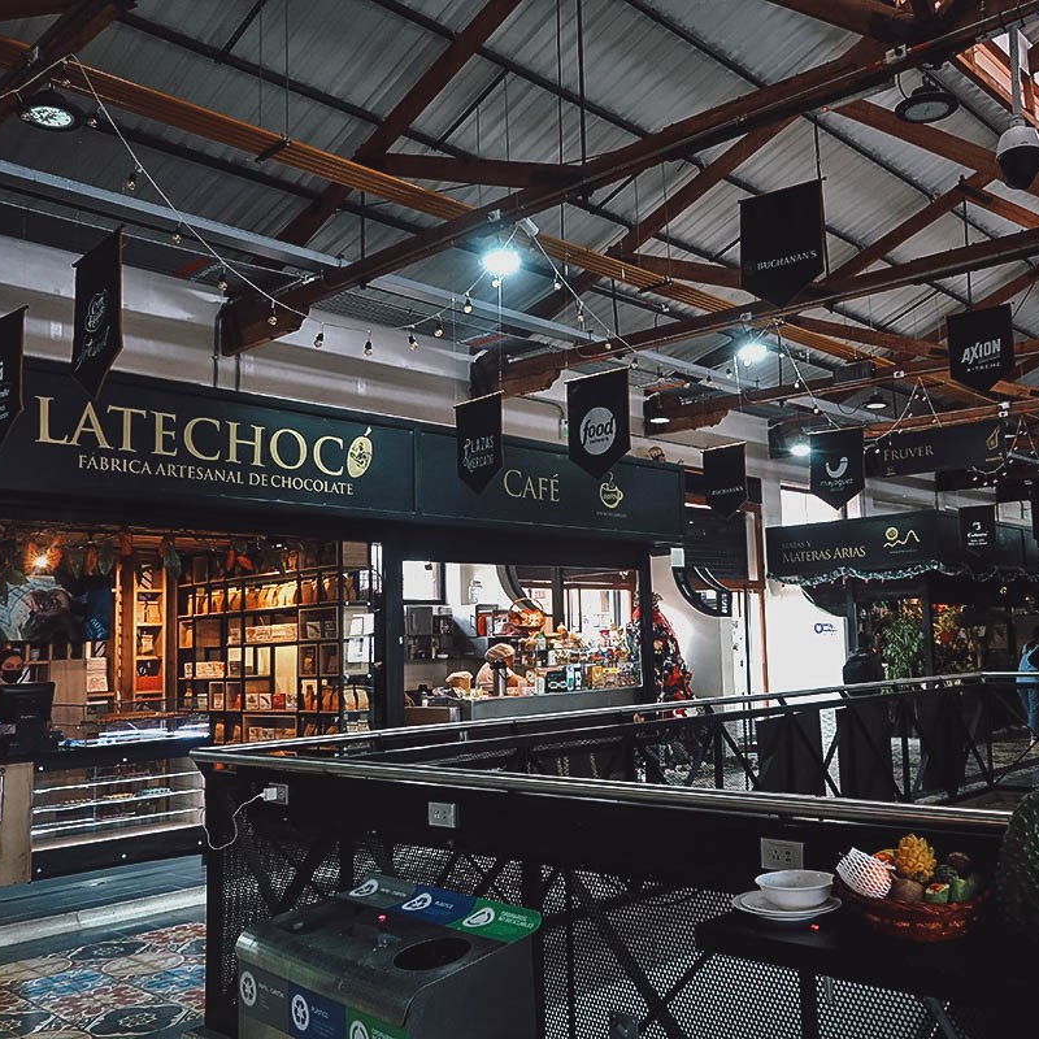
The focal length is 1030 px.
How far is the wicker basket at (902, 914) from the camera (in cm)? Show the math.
Opposite edges: (842, 899), (980, 908)
Physical size ≈ 26.6 cm
Size in the image = √((980 - 842)² + (908 - 899)²) = 138 px
Depth = focal length · physical size / size in the image = 1030 · 26.6 / 138 = 198.5 cm
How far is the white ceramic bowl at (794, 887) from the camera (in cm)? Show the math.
Opposite edges: (755, 884), (833, 884)
Physical size ≈ 16.6 cm
Size in the image = 833 - 755 = 78 px
Depth = focal length · physical size / size in the image = 1030 · 16.6 / 78 = 219.2 cm
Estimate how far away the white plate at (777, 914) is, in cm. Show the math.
Opposite edges: (731, 901), (836, 910)
Physical size ≈ 22.2 cm
Size in the image = √((836 - 731)² + (910 - 901)²) = 105 px
Depth = focal length · physical size / size in the image = 1030 · 22.2 / 105 = 217.8 cm
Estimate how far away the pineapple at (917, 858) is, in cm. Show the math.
Opposite edges: (914, 834), (914, 880)
Physical size ≈ 9.5 cm
Size in the image = 880 - 834 = 46 px
Depth = focal length · physical size / size in the image = 1030 · 9.5 / 46 = 212.7 cm
